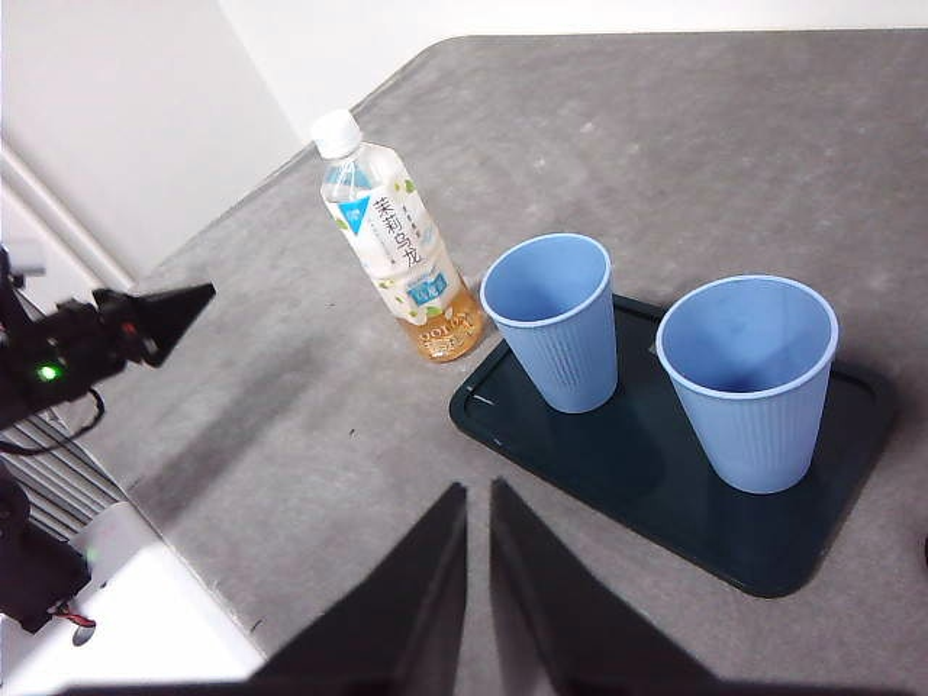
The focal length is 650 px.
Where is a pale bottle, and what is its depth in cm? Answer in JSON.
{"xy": [395, 245], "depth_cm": 44.5}
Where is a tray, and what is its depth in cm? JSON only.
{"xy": [640, 486], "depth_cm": 40.2}
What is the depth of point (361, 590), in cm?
8.3
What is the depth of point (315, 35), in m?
1.116
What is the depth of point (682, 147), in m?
0.623
